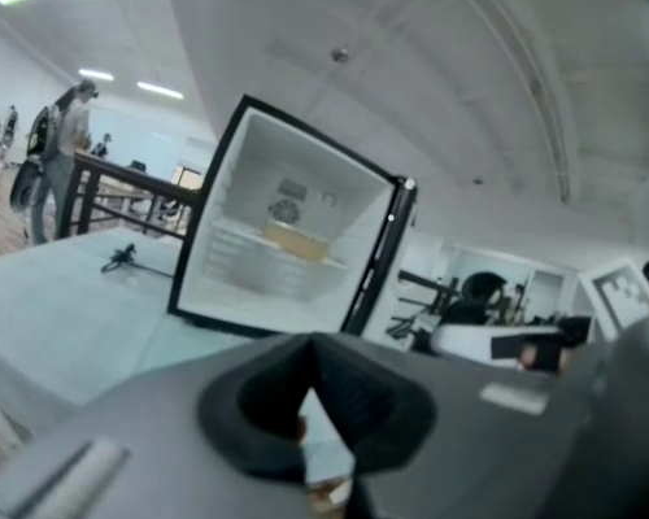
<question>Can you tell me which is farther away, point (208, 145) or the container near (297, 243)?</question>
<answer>It's point (208, 145).</answer>
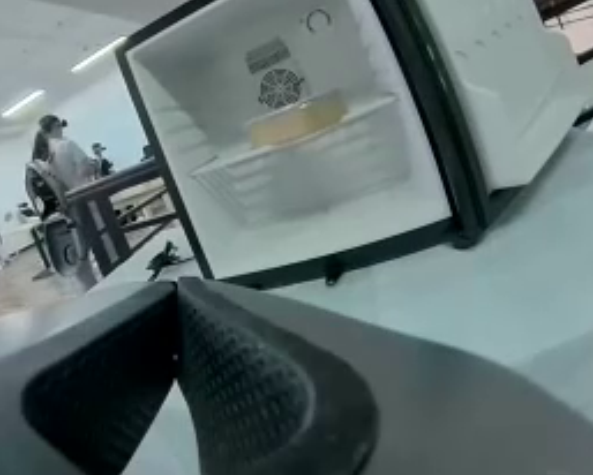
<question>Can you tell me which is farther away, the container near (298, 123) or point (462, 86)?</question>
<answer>It's the container near (298, 123).</answer>
